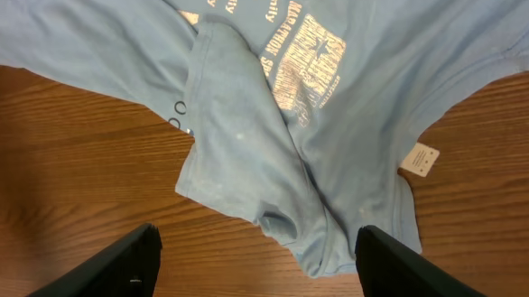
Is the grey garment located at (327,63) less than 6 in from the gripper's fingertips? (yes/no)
no
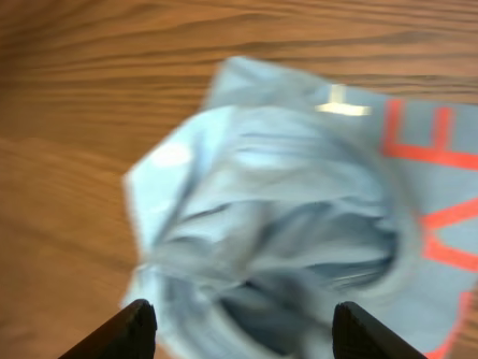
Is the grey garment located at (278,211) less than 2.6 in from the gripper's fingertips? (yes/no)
no
